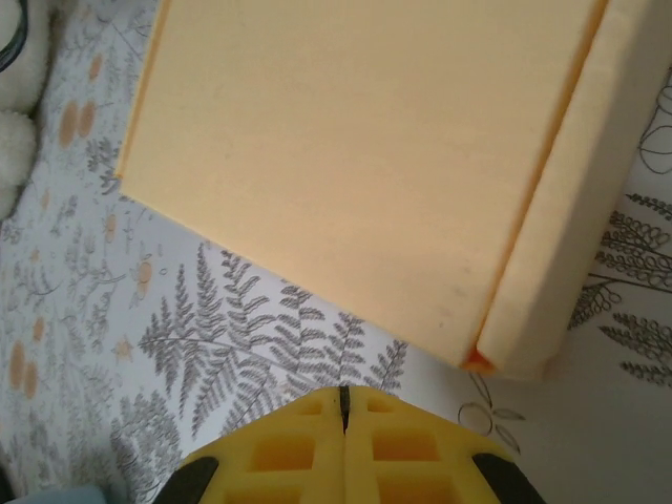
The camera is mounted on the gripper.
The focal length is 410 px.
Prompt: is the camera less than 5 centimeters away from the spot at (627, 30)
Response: Nope.

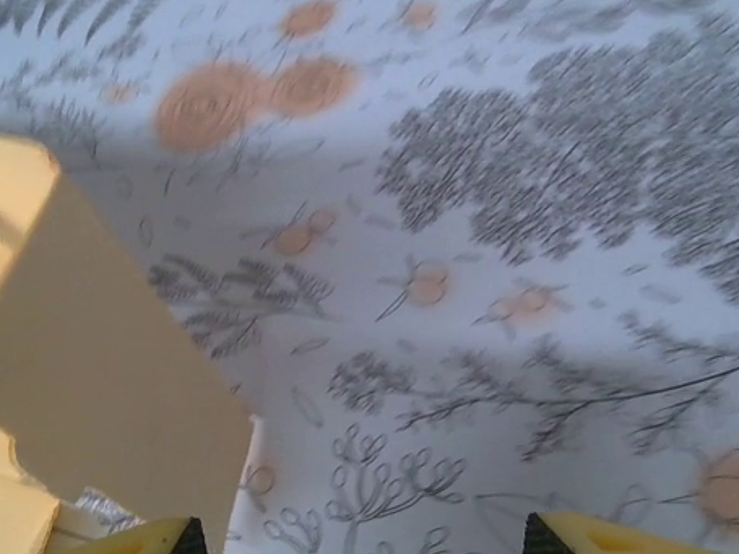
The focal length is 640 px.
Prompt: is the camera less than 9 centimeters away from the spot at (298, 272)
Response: Nope.

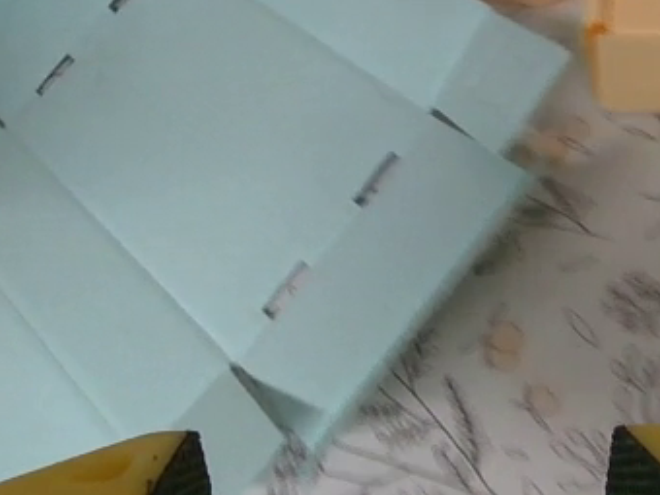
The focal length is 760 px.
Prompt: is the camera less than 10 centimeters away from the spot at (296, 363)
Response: Nope.

